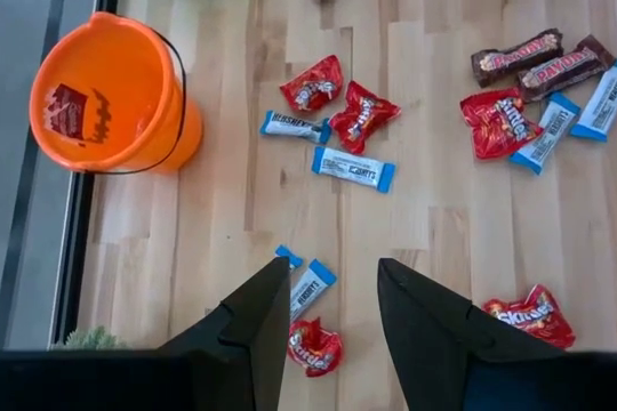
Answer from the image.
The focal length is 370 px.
Work out how far the gripper fingertips are from the small red packet @ 493,109.
(1) 86.4cm (2) 37.2cm (3) 56.7cm (4) 24.4cm
2

